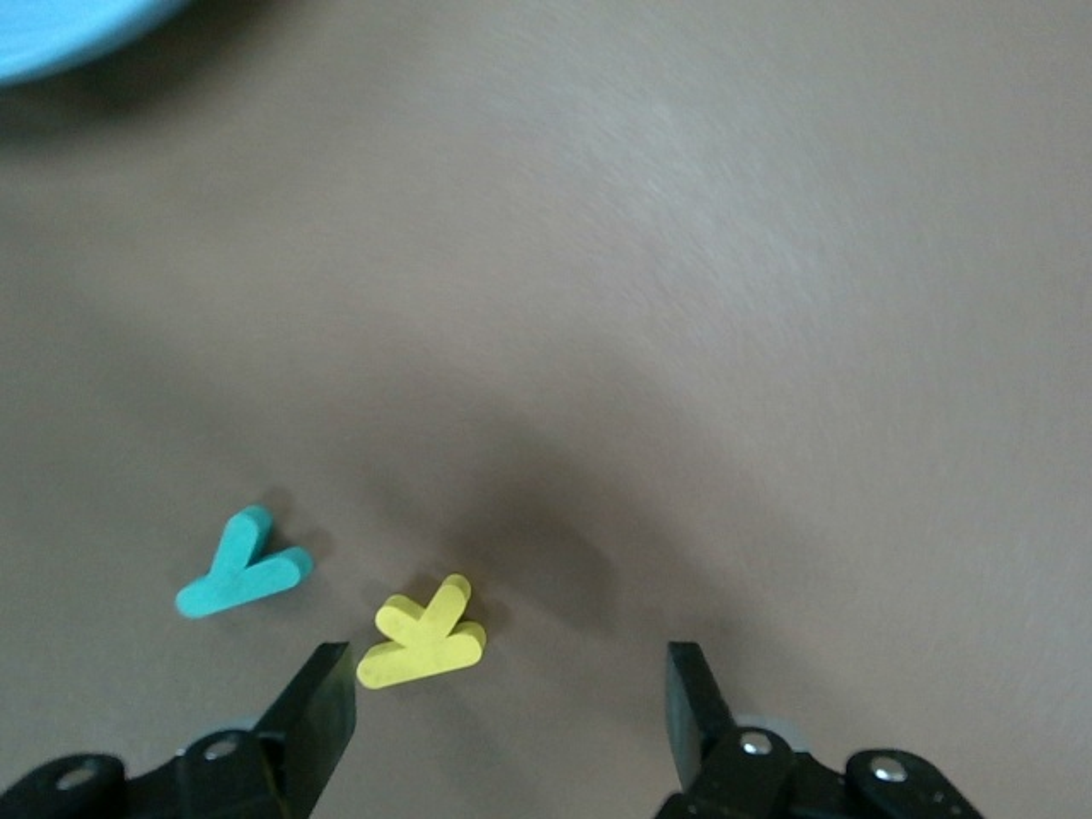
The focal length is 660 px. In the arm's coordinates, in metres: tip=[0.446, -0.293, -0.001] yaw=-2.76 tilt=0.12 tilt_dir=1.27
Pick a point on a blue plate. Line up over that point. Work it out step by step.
Blue plate: pixel (46, 34)
Spot straight below the gripper: (514, 647)
Error right in the image ≈ -0.086 m
Error up in the image ≈ 0.145 m
Image right, in the arm's axes = (cos(yaw), sin(yaw)) = (cos(-2.76), sin(-2.76)) = (-0.928, -0.372)
Image up, in the arm's axes = (-sin(yaw), cos(yaw)) = (0.372, -0.928)
Move = error right · image right + error up · image up = -0.086 · (-0.928, -0.372) + 0.145 · (0.372, -0.928) = (0.134, -0.103) m
Goal = tip + move = (0.446, -0.293) + (0.134, -0.103) = (0.580, -0.396) m
Length of the move = √(0.134² + (-0.103)²) = 0.169 m
Lined up to begin with (within 0.02 m)? 0.169 ≥ 0.02, so no
